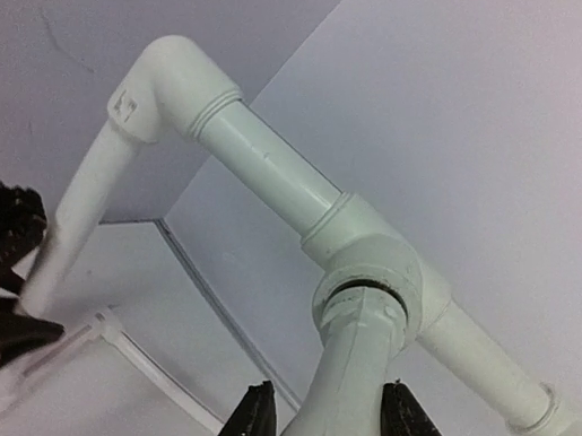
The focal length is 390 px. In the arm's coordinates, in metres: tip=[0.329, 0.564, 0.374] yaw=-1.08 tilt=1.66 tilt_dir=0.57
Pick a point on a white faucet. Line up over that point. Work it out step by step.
White faucet: at (350, 355)
Going straight down, the gripper lands at: (333, 401)
Offset right in the picture ~ -0.003 m
Offset up in the picture ~ 0.007 m
Picture right, in the arm's axes = (cos(yaw), sin(yaw)) = (cos(-1.08), sin(-1.08)) = (0.471, -0.882)
Picture up, in the arm's axes = (-sin(yaw), cos(yaw)) = (0.882, 0.471)
Move = offset right * picture right + offset up * picture up = -0.003 * (0.471, -0.882) + 0.007 * (0.882, 0.471) = (0.005, 0.006) m
Goal = tip + move = (0.329, 0.564) + (0.005, 0.006) = (0.334, 0.570) m
Distance to move = sqrt(0.005**2 + 0.006**2) = 0.008 m
Lined up before moving (within 0.02 m)? 0.008 < 0.02, so yes
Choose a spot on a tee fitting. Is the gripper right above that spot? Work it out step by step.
Tee fitting: at (373, 263)
Going straight down, the gripper lands at: (333, 401)
Offset right in the picture ~ 0.001 m
Offset up in the picture ~ 0.049 m
Picture right, in the arm's axes = (cos(yaw), sin(yaw)) = (cos(-1.08), sin(-1.08)) = (0.471, -0.882)
Picture up, in the arm's axes = (-sin(yaw), cos(yaw)) = (0.882, 0.471)
Move = offset right * picture right + offset up * picture up = 0.001 * (0.471, -0.882) + 0.049 * (0.882, 0.471) = (0.044, 0.022) m
Goal = tip + move = (0.329, 0.564) + (0.044, 0.022) = (0.373, 0.586) m
Distance to move = sqrt(0.044**2 + 0.022**2) = 0.049 m
Lined up (within 0.02 m)? 0.049 >= 0.02, so no
